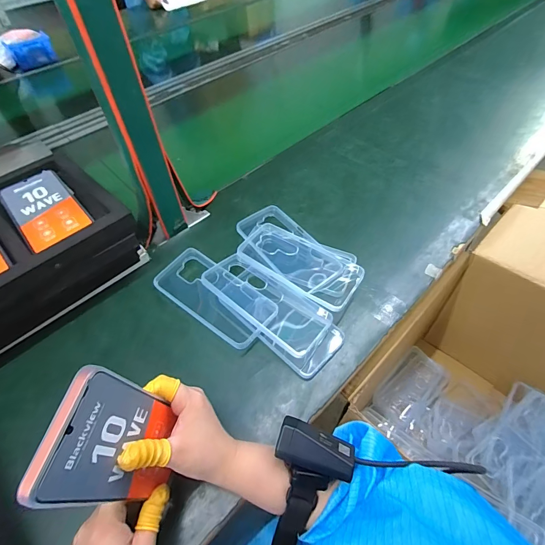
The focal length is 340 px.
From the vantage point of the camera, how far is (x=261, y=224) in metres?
0.541

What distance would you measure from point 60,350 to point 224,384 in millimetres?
216

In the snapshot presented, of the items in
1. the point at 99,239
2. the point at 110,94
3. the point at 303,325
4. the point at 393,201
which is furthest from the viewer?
the point at 393,201

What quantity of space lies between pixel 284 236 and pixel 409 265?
0.192 m

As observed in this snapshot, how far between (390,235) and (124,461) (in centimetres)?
47.0

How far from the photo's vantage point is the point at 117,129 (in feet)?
1.380

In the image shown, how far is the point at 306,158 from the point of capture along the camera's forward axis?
2.209 ft

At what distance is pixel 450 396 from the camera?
741mm

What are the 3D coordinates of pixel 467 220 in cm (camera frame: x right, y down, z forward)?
(32.3, -8.6, 55.8)

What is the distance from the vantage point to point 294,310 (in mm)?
477

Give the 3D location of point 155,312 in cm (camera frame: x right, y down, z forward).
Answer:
(-16.5, 5.6, 47.6)

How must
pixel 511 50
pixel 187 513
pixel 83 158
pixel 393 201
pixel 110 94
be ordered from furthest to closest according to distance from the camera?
pixel 511 50
pixel 83 158
pixel 393 201
pixel 110 94
pixel 187 513

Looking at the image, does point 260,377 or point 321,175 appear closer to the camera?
point 260,377

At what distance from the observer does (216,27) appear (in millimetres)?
2193

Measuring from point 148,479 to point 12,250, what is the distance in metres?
0.307

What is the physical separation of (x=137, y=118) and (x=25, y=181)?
0.718 ft

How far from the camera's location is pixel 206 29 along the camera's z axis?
2.110 meters

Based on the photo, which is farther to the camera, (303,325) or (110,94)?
(303,325)

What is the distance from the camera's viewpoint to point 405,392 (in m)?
0.711

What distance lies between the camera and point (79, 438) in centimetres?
21.3

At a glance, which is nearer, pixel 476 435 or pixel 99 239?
pixel 99 239

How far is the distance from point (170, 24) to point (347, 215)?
1.523 meters

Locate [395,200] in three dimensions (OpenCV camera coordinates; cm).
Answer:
(21.8, -12.9, 60.0)
